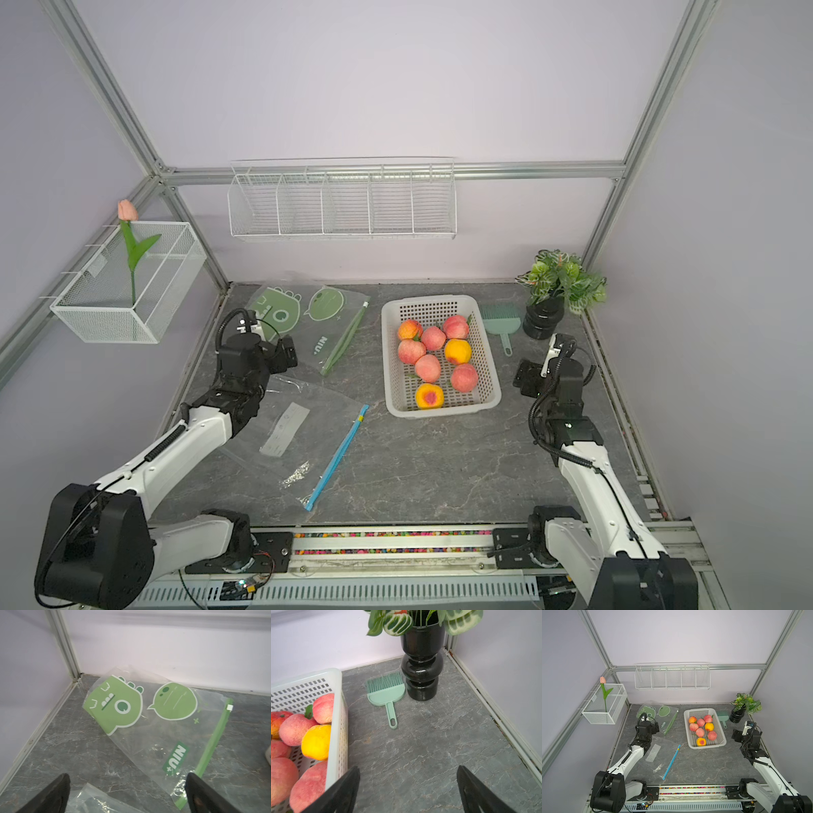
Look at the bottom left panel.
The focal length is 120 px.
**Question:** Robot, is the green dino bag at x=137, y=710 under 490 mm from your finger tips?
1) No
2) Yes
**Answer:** 2

